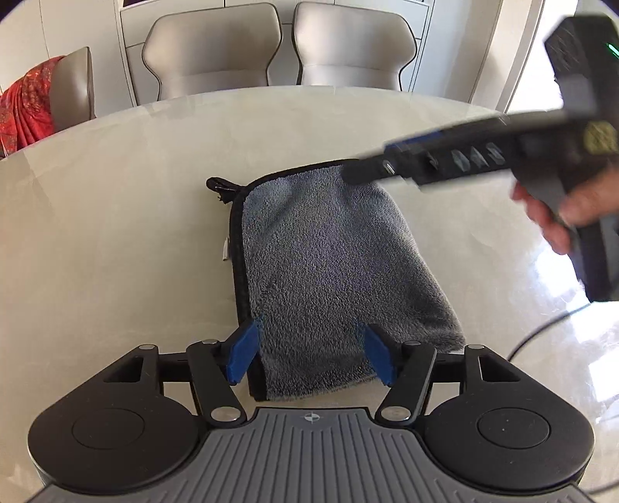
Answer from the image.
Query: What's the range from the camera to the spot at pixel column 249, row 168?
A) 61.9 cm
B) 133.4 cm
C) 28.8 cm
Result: C) 28.8 cm
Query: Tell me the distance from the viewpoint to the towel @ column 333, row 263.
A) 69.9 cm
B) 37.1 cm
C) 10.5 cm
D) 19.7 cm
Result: D) 19.7 cm
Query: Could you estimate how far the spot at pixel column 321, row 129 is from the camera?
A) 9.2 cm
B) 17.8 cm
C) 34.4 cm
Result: C) 34.4 cm
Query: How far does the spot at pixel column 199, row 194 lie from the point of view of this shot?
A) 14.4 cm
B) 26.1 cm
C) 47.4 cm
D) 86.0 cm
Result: B) 26.1 cm
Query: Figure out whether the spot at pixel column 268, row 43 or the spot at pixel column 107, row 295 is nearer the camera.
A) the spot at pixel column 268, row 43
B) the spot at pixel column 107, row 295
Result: B) the spot at pixel column 107, row 295
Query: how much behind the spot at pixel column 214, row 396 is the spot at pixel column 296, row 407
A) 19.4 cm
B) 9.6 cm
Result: B) 9.6 cm
